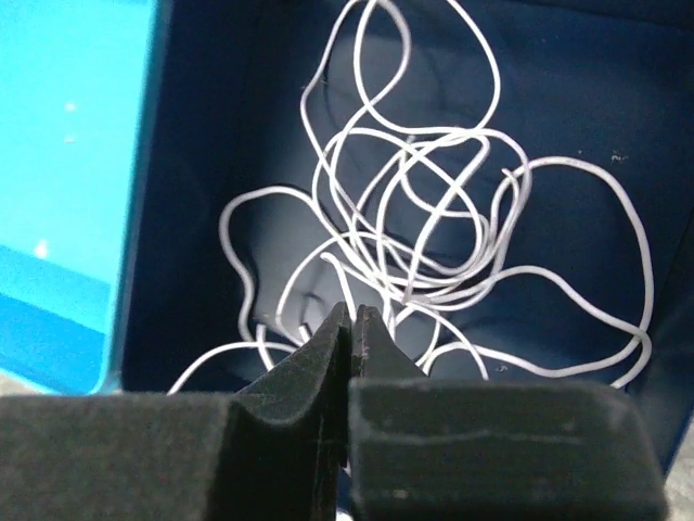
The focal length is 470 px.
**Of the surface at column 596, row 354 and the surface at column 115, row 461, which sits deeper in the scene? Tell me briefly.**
the surface at column 596, row 354

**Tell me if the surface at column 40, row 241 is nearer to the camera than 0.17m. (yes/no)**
No

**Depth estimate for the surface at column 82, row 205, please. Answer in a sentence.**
I'd estimate 0.246m.

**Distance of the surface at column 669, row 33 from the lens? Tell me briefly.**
0.153m.

